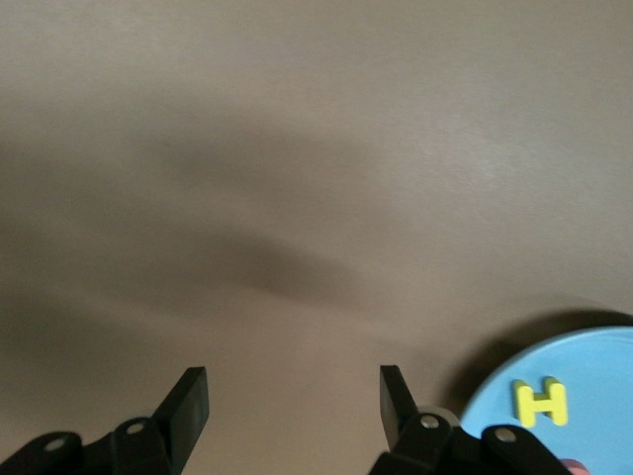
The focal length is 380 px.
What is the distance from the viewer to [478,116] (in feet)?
0.74

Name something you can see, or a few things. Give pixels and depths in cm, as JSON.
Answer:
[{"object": "blue plate", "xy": [593, 361], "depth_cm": 25.2}]

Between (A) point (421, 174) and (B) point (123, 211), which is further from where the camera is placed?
(B) point (123, 211)

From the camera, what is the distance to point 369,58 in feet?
0.74

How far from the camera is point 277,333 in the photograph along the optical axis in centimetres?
27.0

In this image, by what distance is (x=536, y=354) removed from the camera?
0.23 m

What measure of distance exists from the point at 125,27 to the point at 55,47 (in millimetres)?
48

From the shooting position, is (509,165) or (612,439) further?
(612,439)

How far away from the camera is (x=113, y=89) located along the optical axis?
0.787 feet

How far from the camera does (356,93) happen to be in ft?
0.75

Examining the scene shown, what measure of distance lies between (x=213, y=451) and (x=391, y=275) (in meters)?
0.20

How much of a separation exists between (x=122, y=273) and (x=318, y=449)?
0.644 feet

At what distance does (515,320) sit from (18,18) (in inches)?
14.55

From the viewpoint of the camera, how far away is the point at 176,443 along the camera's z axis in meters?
0.12

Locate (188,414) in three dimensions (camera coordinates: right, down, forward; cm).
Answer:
(-4.5, 6.0, 13.0)

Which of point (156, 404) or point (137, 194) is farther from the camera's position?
point (156, 404)

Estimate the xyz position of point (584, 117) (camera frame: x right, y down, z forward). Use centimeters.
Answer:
(15.6, -7.2, 22.2)

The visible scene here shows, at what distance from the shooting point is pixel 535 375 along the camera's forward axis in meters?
0.26
